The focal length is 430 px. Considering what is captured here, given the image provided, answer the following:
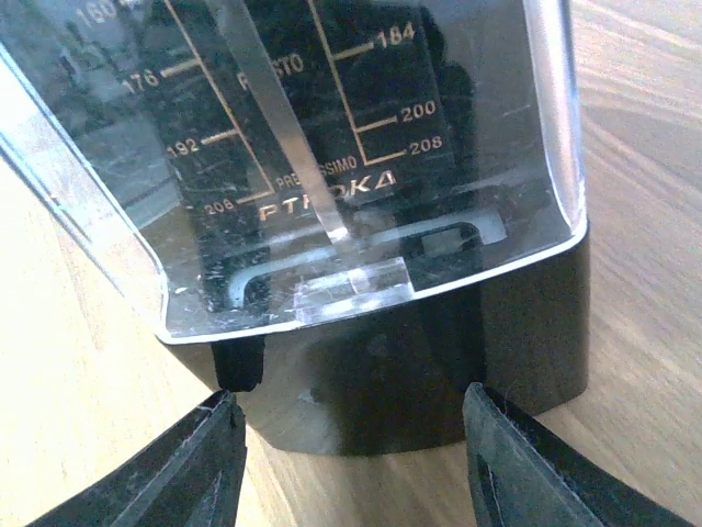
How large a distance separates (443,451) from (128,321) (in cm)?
13.1

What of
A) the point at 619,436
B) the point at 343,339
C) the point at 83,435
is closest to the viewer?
the point at 343,339

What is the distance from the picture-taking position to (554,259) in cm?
6.8

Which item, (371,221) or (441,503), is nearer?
(371,221)

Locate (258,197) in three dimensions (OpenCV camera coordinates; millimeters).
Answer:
(-14, -10, 62)

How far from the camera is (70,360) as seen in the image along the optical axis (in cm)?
17.0

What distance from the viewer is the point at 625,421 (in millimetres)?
106

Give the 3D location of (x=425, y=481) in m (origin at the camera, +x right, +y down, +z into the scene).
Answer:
(0.019, 0.056, 0.111)

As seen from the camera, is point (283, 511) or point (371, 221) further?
point (283, 511)

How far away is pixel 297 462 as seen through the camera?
0.124 meters

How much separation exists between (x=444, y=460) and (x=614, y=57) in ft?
0.556

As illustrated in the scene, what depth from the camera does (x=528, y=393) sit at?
99 millimetres

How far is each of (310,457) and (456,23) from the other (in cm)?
11.4

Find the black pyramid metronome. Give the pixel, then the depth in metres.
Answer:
(362, 209), 0.063 metres

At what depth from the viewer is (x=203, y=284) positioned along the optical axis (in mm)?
70

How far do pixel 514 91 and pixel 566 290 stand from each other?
0.119ft

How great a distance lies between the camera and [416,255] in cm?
6.7

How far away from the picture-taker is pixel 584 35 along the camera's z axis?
0.185 meters
